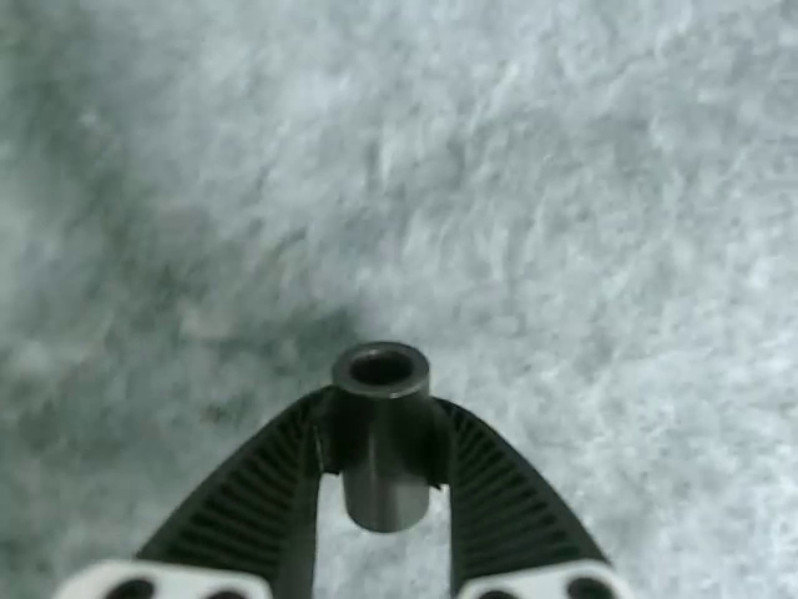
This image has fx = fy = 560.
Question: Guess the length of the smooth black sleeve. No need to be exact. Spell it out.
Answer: four centimetres

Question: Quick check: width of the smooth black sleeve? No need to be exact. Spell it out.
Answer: two centimetres

